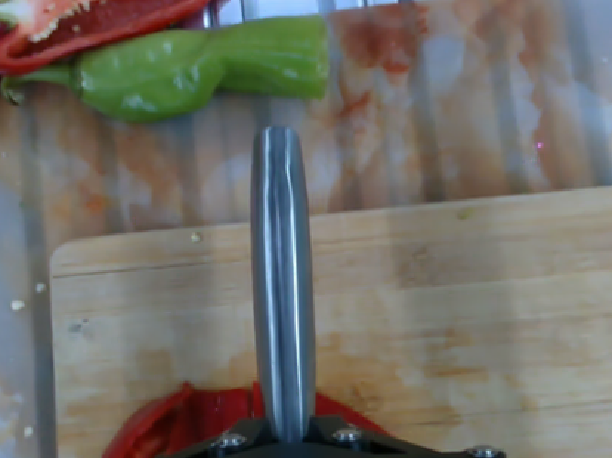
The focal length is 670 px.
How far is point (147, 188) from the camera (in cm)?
33.9
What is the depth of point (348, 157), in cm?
33.4
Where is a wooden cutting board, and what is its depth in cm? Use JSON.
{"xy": [541, 318], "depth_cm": 30.1}
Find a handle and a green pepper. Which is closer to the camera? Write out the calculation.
Handle: pixel (284, 343), depth ≈ 15.5 cm
Green pepper: pixel (150, 79), depth ≈ 31.7 cm
Compare the depths: 15.5 < 31.7
Answer: handle
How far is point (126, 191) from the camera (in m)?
0.339
